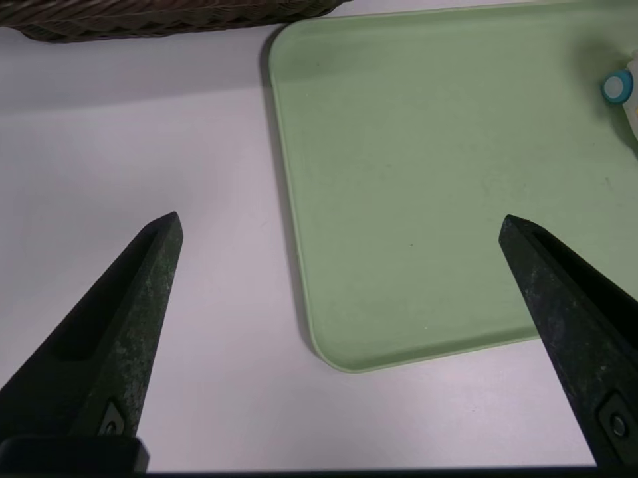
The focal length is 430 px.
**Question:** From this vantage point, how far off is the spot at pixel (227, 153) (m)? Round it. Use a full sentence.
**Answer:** From the lens, the spot at pixel (227, 153) is about 0.33 meters away.

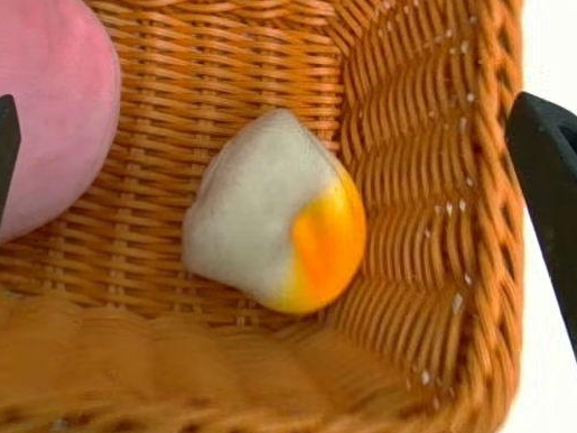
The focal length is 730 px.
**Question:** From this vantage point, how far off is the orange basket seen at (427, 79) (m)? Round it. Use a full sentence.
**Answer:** From the lens, the orange basket seen at (427, 79) is about 0.24 meters away.

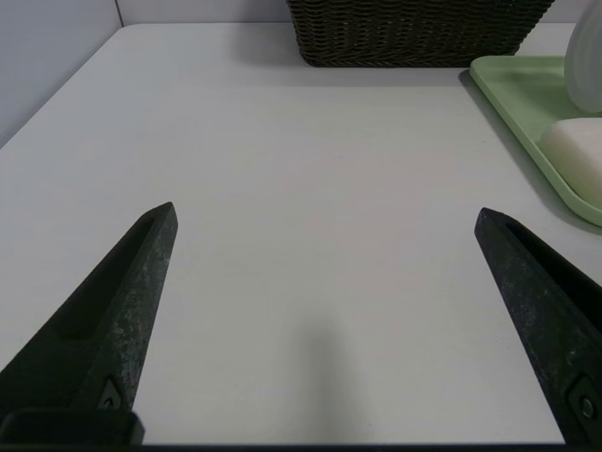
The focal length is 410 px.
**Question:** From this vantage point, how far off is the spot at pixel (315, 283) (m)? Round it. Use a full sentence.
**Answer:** From the lens, the spot at pixel (315, 283) is about 0.23 meters away.

